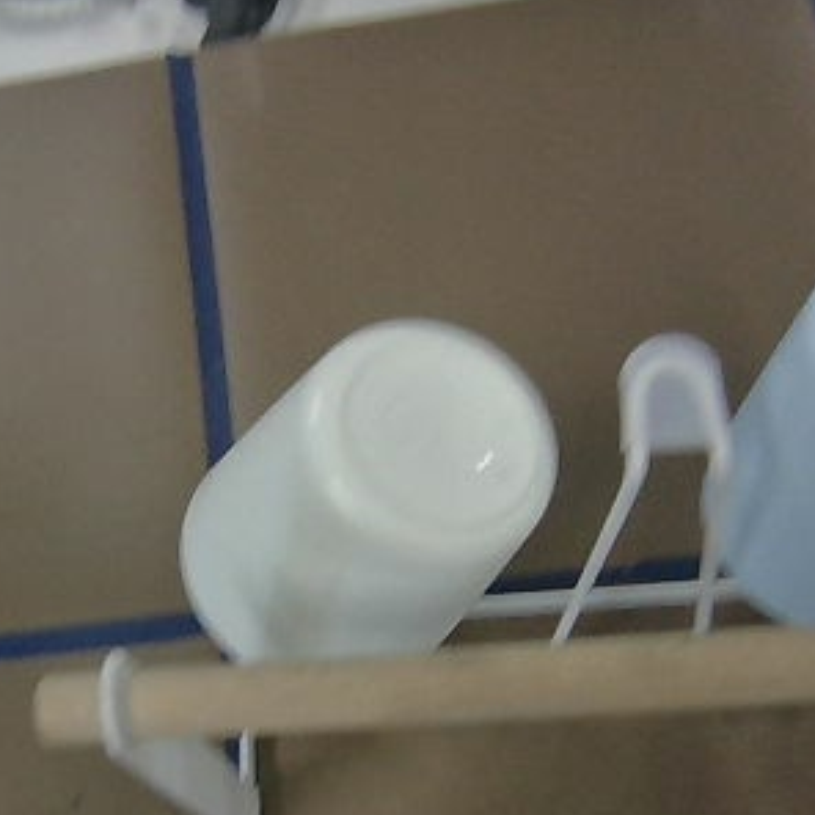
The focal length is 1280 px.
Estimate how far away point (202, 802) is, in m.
0.32
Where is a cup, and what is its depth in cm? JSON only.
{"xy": [359, 519], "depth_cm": 26.3}
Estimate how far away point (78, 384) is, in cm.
46.1
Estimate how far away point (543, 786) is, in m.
0.39
